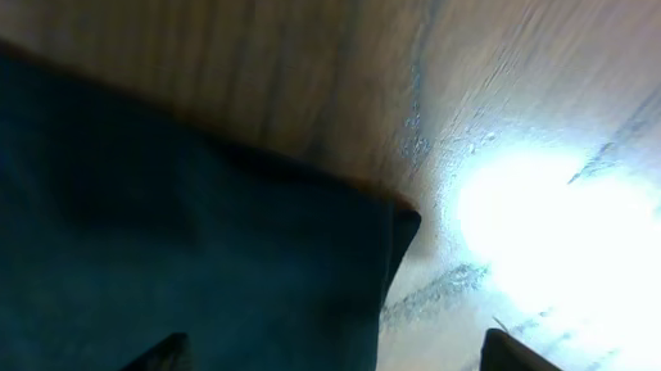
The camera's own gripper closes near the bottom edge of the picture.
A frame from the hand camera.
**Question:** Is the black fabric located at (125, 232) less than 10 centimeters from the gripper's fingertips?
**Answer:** yes

